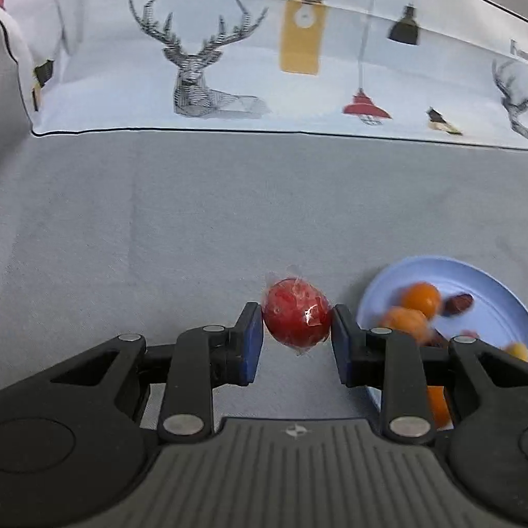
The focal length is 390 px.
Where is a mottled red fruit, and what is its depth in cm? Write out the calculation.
Position in the image: (297, 312)
Endpoints: (279, 281), (314, 345)
Span in the image = √((314 − 279)² + (345 − 281)²) = 73 px
Real span ≈ 3.0 cm
Distance = focal length × real span ÷ span in the image = 390 × 3.0 ÷ 73 = 16.0 cm
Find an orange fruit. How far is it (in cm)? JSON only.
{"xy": [424, 298], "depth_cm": 30.8}
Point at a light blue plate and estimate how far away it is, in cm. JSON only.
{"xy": [498, 316], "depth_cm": 34.2}
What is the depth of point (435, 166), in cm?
51.4
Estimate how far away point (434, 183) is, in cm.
48.2
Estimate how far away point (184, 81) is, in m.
0.484
